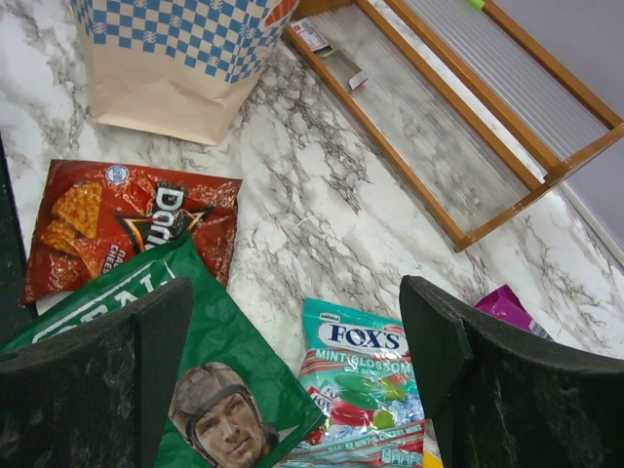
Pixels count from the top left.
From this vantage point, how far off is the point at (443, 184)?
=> 0.557 m
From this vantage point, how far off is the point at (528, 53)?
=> 0.474 m
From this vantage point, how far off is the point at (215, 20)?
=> 0.418 m
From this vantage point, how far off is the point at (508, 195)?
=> 0.570 m
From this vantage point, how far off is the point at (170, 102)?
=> 0.487 m
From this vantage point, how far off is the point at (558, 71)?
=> 0.458 m
